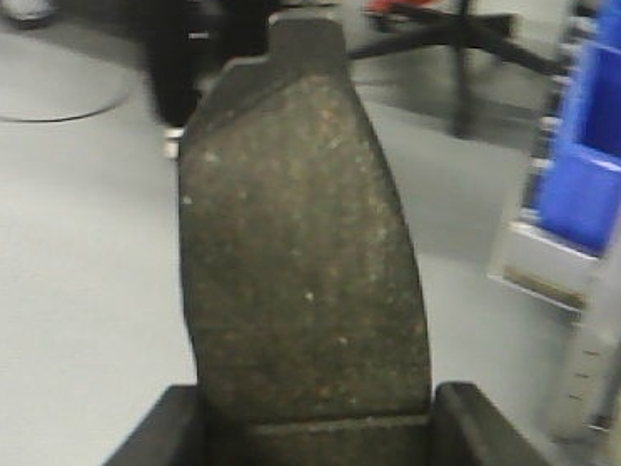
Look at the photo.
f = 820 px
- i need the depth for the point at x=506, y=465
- 9.2 cm
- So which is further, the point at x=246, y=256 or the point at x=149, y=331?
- The point at x=149, y=331
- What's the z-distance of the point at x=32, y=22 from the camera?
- 232.2 cm
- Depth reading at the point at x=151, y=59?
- 181.8 cm
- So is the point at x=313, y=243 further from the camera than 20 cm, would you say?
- No
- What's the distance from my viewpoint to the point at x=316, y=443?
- 11.5 cm
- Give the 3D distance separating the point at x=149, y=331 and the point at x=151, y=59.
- 65.5 cm
